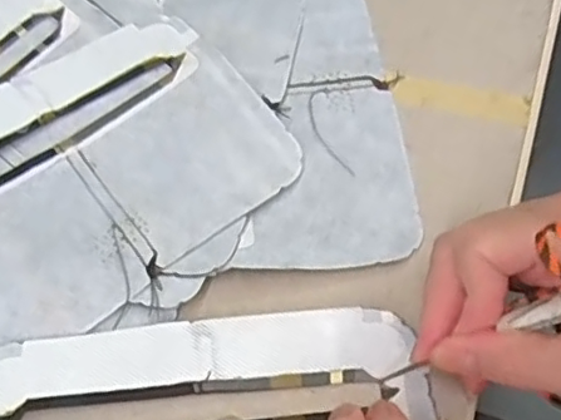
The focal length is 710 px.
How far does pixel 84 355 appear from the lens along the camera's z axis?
30.4cm

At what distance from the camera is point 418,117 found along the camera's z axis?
0.371 m

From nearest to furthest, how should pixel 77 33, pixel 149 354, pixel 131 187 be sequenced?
pixel 149 354 → pixel 131 187 → pixel 77 33

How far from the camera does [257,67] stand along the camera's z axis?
0.380 metres

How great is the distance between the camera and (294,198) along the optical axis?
1.136 ft

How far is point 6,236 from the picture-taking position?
0.323m

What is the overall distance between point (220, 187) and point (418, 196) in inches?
3.77

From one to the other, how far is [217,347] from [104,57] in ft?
0.554

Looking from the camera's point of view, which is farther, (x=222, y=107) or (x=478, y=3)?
(x=478, y=3)

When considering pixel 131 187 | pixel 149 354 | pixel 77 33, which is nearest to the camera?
pixel 149 354

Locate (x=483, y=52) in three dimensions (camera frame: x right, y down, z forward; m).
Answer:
(0.109, -0.085, 0.390)

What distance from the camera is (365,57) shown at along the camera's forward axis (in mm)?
391

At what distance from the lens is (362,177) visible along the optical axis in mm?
353

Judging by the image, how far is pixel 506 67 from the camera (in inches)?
15.13

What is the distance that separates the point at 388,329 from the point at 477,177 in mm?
92

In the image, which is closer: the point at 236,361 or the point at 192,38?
the point at 236,361

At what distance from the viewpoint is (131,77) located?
1.215 ft

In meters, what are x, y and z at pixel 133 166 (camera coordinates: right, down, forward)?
(-0.073, -0.022, 0.346)

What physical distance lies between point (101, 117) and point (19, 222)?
69mm

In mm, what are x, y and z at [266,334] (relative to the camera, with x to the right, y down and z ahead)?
(-6, 55, 313)

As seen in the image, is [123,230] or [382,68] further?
[382,68]

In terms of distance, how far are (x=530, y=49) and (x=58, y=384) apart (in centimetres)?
29.4

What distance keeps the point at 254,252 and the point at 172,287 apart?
1.59 inches
